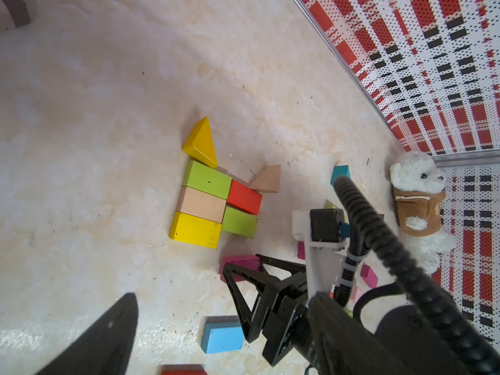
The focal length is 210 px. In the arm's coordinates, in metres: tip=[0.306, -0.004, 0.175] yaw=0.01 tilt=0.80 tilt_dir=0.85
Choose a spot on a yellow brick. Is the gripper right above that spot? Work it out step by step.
Yellow brick: at (196, 231)
Spot straight below the gripper: (139, 248)
Offset right in the picture ~ 0.062 m
Offset up in the picture ~ 0.015 m
Picture right, in the arm's axes = (cos(yaw), sin(yaw)) = (cos(0.01), sin(0.01)) = (1.000, 0.010)
Picture up, in the arm's axes = (-sin(yaw), cos(yaw)) = (-0.010, 1.000)
Move = offset right * picture right + offset up * picture up = 0.062 * (1.000, 0.010) + 0.015 * (-0.010, 1.000) = (0.062, 0.016) m
Target = tip + move = (0.306, -0.004) + (0.062, 0.016) = (0.368, 0.012) m
Length of the move = sqrt(0.062**2 + 0.016**2) = 0.064 m
Lined up (within 0.02 m)? 0.064 >= 0.02, so no
